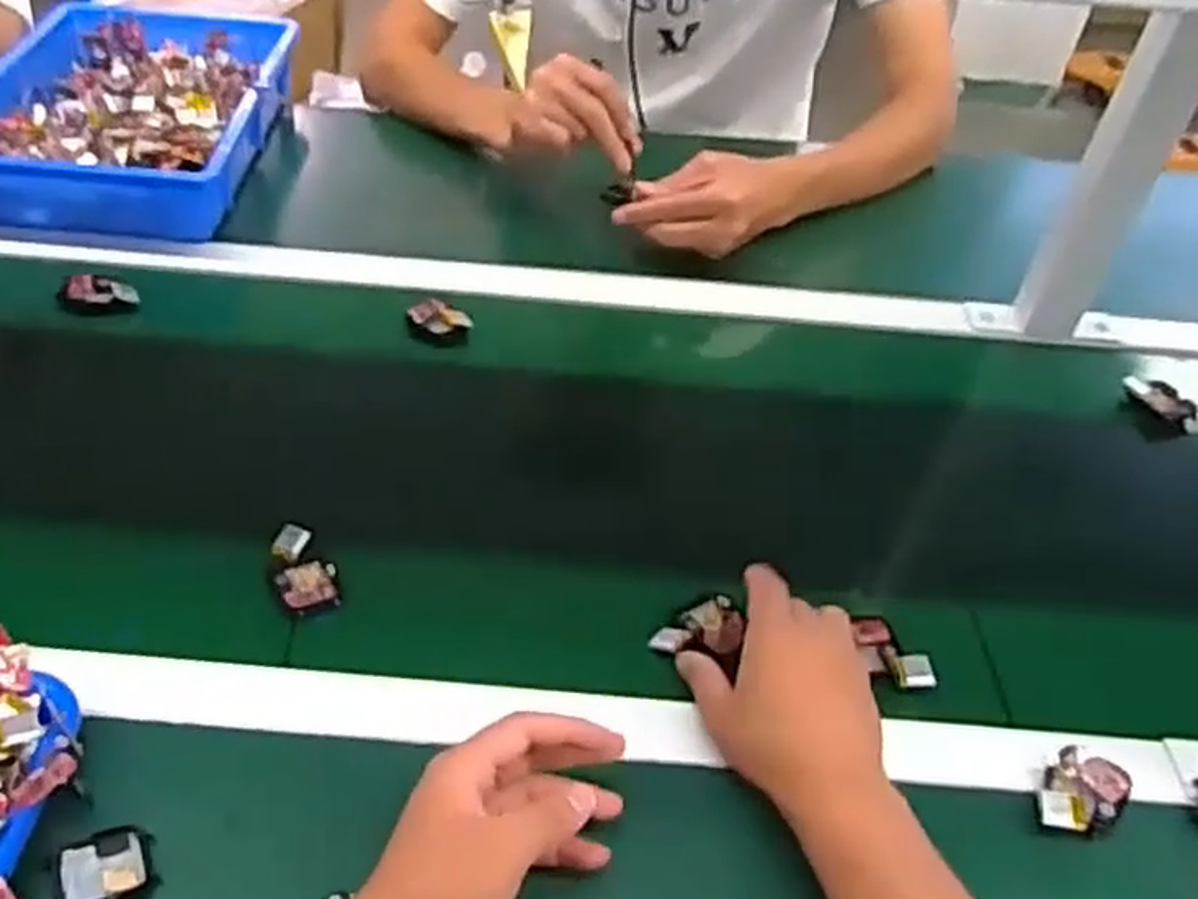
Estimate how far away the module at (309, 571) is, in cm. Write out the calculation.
Edge pixels: (297, 524), (297, 616)
True size ≈ 5.5 cm
Size in the image = 616 - 524 = 92 px
Focal length ≈ 1070 px
Depth = focal length × true size / size in the image = 1070 × 5.5 / 92 = 64.0 cm
